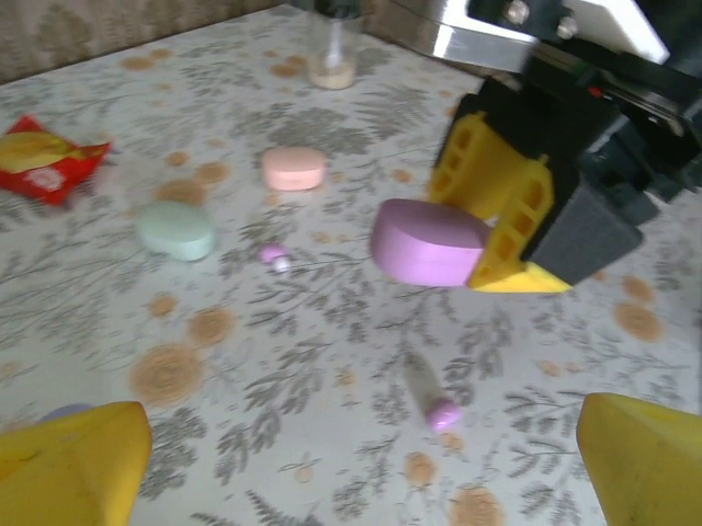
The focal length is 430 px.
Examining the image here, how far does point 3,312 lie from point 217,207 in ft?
0.544

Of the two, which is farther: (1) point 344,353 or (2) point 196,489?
(1) point 344,353

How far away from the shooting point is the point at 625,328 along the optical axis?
1.126 feet

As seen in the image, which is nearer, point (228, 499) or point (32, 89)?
point (228, 499)

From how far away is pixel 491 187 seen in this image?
0.672ft

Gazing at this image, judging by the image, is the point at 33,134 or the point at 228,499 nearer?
the point at 228,499

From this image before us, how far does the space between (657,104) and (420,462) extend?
21.1 cm

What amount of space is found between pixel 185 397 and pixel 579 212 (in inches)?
9.08

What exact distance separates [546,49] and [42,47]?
1.835ft

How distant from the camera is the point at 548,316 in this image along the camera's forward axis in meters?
0.340

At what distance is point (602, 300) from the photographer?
1.181 ft

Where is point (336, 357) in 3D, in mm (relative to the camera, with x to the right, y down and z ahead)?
(-12, 63, 288)

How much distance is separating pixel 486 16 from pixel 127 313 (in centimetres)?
27.5

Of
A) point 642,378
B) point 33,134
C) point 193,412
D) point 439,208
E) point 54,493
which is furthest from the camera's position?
point 33,134

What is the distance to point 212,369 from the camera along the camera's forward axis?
269 millimetres

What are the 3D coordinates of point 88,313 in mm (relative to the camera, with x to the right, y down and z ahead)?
(-178, 34, 283)

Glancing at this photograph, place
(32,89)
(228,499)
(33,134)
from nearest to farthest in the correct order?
(228,499) → (33,134) → (32,89)

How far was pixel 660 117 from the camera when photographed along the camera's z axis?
0.133 metres

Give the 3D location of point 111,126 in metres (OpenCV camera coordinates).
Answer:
(-0.247, -0.139, 0.429)

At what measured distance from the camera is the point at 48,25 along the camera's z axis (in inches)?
18.79

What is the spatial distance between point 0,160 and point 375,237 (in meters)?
0.336

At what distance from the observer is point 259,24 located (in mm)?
668

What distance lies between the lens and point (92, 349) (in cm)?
26.6
